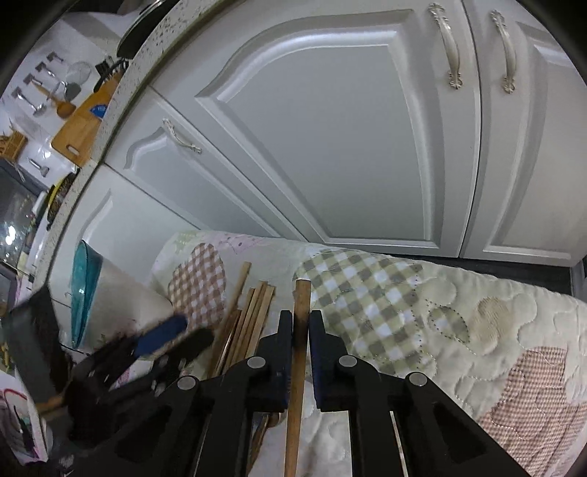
How far into the scene is point x=223, y=199, counting from the camera?
0.571 m.
Between point x=125, y=166 and point x=362, y=180, which is further from where the shot was taken?
Point x=125, y=166.
Is point x=277, y=124 at less than 0.2 m from the camera?
No.
Estimate, in the real 3D scene, the distance from point x=114, y=348 to point x=362, y=180.
0.417 m.
What is the depth value of point x=338, y=172?
0.368 m.
From this vantage point, how far off is point x=278, y=151?
0.357 m.
Could you tell me how far apart point x=277, y=124 and point x=278, y=151 really are?
0.061 m.
Estimate how far from the lens point x=114, y=348 is.
0.137 m.
